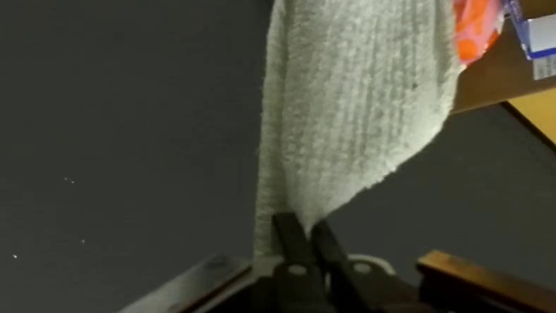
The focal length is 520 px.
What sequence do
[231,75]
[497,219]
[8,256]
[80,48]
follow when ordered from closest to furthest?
[8,256] < [80,48] < [231,75] < [497,219]

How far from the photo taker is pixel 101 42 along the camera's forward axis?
2.430 feet

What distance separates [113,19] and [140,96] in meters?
0.117

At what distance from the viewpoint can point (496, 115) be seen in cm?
106.6

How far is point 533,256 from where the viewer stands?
1.110m

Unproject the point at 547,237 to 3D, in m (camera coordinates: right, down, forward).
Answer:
(0.550, 0.171, 1.135)

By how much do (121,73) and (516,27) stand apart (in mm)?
573

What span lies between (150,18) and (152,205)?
283 mm

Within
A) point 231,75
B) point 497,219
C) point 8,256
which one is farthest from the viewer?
point 497,219

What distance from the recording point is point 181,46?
80.4 centimetres

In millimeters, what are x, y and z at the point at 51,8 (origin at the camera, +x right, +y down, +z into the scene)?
(-316, -207, 706)

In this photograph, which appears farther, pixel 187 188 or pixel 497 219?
pixel 497 219

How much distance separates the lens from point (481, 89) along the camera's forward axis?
0.923m

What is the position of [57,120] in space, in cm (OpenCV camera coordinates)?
(-30.6, -5.1, 69.5)

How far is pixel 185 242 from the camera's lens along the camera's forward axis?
0.772 m

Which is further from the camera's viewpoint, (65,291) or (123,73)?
(123,73)

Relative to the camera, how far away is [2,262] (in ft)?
2.099

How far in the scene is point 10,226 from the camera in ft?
2.130

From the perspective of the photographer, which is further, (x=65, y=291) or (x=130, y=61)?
(x=130, y=61)

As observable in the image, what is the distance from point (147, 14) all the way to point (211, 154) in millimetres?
233

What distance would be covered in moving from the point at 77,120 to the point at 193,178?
19.2cm

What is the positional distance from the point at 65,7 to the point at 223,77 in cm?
25.5

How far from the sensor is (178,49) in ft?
2.631
